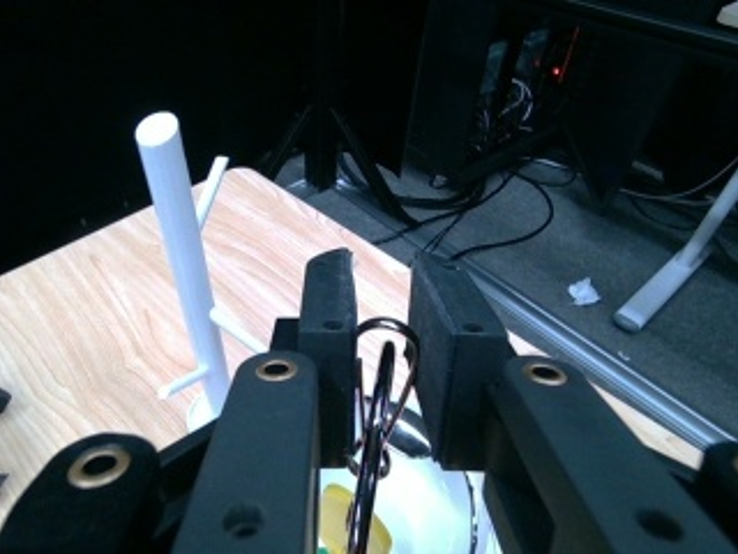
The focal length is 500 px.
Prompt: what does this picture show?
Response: it's a view down a black robot gripper holding a shiny wire piece over a light wooden table, next to a white stand with pegs.

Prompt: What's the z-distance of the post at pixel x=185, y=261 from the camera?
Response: 27.2 cm

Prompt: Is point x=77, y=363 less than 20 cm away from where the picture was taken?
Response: no

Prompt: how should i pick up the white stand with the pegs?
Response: grip the main upright, not the pegs

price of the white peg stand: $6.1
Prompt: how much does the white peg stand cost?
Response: it costs $6.1.

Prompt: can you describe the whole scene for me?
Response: a black gripper is holding a dark, shiny bent-wire object above a wood-grain table, with a white rack with pegs standing to the left and something white and rounded below. behind the table there's a grey carpeted floor with black cables, a crumpled white scrap and some dark equipment with a small red light.

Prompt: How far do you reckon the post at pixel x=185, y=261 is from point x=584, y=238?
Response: 156.4 cm

